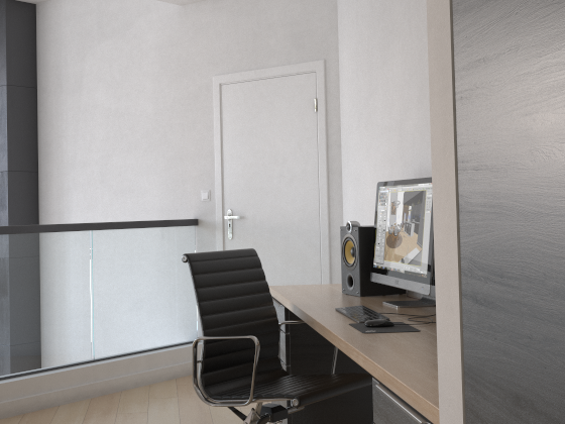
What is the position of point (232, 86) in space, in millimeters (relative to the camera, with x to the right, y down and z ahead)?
(-356, -896, 6337)

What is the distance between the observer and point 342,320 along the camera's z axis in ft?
11.2

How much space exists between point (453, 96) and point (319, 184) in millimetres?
4144

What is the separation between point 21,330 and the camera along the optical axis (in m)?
5.34

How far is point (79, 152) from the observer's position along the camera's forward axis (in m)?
7.37

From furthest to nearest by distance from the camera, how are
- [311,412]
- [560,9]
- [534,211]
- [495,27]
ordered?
1. [311,412]
2. [495,27]
3. [534,211]
4. [560,9]

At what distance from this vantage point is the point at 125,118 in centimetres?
702

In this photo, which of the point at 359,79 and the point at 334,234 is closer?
the point at 359,79

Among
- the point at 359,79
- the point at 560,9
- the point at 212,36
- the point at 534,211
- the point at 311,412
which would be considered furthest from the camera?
the point at 212,36

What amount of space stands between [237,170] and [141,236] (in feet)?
2.70

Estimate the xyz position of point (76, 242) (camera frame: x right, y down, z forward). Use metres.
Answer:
(-1.32, 0.20, 5.68)

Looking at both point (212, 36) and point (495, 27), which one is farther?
point (212, 36)

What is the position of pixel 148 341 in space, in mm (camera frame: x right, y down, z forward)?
(-924, 894, 6184)

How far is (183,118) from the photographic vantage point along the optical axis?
664 cm

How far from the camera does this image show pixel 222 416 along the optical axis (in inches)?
201

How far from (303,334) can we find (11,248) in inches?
79.3

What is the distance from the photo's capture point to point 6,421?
504 centimetres

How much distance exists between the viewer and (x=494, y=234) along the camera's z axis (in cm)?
158

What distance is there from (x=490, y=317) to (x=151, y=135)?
5.46m

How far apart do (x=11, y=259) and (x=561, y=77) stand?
449 cm

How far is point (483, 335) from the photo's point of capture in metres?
1.65

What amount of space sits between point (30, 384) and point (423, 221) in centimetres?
281

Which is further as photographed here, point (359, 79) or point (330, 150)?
point (330, 150)
